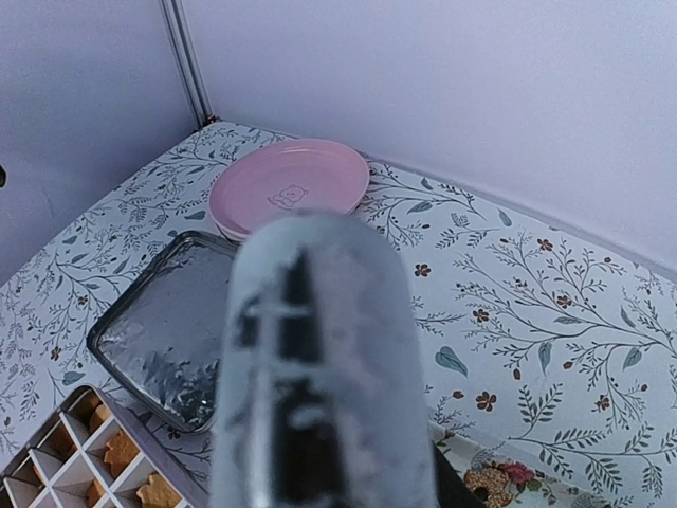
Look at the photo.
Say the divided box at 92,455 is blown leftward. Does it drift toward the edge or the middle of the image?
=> the edge
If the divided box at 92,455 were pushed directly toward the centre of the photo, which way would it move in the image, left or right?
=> right
